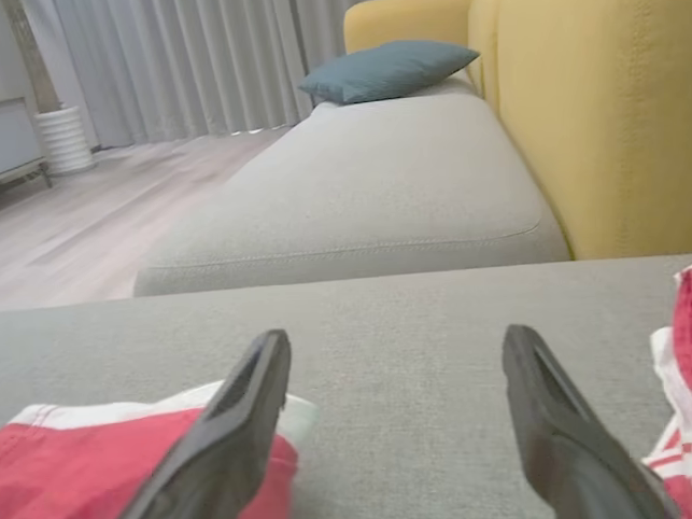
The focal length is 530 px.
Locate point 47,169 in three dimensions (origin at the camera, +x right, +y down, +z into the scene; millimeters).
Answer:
(-1750, -523, 3304)

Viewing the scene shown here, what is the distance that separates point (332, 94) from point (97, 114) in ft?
9.692

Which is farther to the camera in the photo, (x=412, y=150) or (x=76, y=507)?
(x=412, y=150)

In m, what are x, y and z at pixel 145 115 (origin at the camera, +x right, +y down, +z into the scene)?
(-1.431, -1.026, 4.027)

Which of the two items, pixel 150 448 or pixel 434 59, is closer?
pixel 150 448

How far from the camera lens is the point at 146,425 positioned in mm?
226

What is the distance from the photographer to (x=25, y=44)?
327.2cm

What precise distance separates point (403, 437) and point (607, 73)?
43.0 centimetres

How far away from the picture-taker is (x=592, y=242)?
22.85 inches

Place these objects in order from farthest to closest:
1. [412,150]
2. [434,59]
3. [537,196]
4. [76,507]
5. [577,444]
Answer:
[434,59]
[412,150]
[537,196]
[76,507]
[577,444]

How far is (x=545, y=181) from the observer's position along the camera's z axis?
2.519 feet

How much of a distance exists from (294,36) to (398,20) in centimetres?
113.4

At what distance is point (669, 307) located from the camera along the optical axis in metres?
0.321

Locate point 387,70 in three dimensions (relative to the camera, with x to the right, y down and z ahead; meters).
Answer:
(0.132, -0.578, 1.673)

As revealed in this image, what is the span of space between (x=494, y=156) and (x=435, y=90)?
0.940 meters

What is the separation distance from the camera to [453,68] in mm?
1733

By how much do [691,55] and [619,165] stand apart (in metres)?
0.111

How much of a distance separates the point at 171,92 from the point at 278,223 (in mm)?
3611

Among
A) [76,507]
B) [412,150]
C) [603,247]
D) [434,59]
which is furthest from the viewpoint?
[434,59]

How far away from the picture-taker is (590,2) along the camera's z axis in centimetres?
54.6

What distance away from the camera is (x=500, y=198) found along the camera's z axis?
26.65 inches

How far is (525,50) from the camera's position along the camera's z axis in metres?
0.979

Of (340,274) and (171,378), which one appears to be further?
(340,274)
